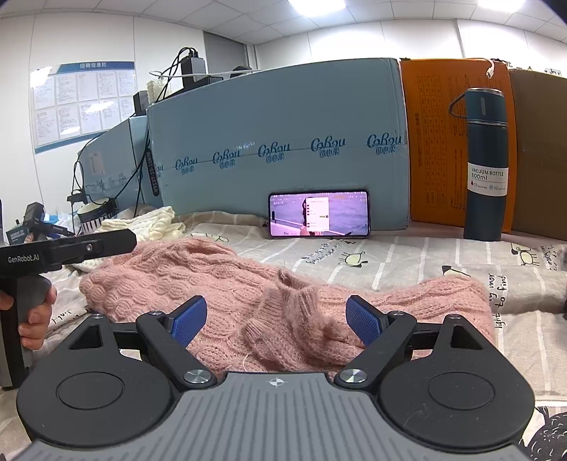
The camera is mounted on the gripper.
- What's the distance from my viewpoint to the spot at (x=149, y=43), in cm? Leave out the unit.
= 209.4
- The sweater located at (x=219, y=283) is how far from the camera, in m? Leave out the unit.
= 0.225
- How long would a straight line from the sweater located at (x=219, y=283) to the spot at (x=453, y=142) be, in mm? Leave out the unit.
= 395
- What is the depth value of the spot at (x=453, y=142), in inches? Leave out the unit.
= 12.9
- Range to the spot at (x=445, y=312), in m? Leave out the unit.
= 0.130
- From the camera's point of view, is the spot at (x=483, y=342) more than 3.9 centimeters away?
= Yes
